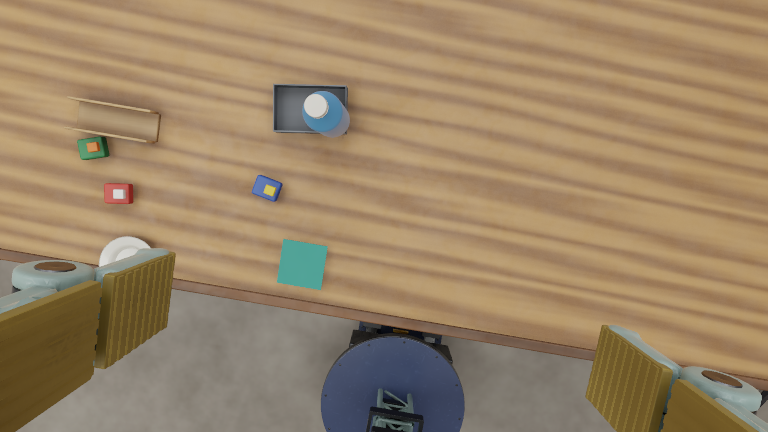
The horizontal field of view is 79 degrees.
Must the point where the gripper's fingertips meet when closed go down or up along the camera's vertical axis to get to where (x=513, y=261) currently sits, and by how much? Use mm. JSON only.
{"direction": "down", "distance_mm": 46}

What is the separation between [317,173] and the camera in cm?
92.7

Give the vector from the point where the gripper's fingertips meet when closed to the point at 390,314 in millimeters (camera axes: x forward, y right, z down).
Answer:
(755, 13, 155)

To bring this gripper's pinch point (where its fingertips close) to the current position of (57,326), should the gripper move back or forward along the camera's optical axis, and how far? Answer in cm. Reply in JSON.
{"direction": "back", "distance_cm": 6.9}

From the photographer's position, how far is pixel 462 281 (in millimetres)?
941

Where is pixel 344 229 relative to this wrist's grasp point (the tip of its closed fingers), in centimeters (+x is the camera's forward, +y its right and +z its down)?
(74.1, -7.9, -1.8)

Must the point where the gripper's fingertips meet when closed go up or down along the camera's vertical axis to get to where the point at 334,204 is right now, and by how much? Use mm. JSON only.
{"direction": "up", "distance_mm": 68}

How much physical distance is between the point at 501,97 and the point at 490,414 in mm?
1410

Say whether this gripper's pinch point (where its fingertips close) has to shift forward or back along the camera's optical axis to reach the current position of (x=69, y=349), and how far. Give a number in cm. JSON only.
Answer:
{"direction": "back", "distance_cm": 6.1}

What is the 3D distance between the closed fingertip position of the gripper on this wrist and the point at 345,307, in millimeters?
768

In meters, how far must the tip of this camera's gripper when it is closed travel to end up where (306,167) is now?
0.760

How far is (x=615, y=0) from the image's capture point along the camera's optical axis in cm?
88.5

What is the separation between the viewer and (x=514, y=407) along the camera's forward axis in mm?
1856

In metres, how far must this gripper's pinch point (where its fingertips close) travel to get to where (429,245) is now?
0.746

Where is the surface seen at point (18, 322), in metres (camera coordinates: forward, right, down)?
(0.112, -0.088, 0.026)

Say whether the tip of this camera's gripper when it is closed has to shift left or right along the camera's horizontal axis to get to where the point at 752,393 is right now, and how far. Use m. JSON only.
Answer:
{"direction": "right", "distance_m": 0.111}

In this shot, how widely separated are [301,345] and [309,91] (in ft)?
4.000

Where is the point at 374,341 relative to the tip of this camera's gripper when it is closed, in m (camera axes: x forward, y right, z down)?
(1.380, -0.032, 0.377)

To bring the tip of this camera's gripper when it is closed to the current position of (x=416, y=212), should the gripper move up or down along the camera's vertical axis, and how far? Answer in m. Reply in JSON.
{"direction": "up", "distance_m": 0.052}

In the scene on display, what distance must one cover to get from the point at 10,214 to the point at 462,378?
1.538 m
